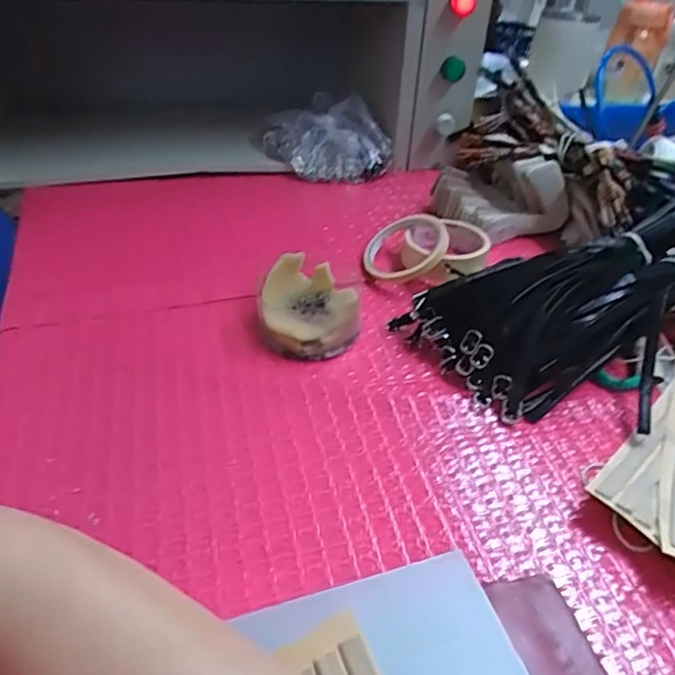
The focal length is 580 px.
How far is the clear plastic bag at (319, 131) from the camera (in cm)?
80.1
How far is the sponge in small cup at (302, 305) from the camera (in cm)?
52.6
